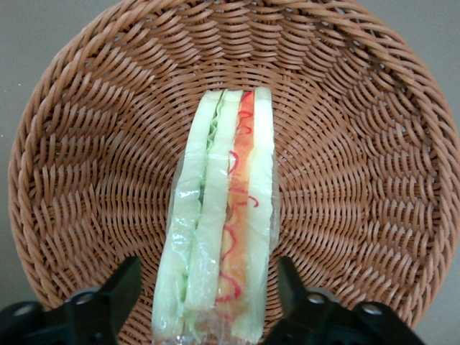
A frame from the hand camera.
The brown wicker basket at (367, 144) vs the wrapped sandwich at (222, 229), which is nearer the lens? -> Of the brown wicker basket at (367, 144) and the wrapped sandwich at (222, 229), the lower depth value goes to the wrapped sandwich.
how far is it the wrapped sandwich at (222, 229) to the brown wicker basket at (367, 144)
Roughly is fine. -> The direct distance between the wrapped sandwich at (222, 229) and the brown wicker basket at (367, 144) works out to 15 centimetres.
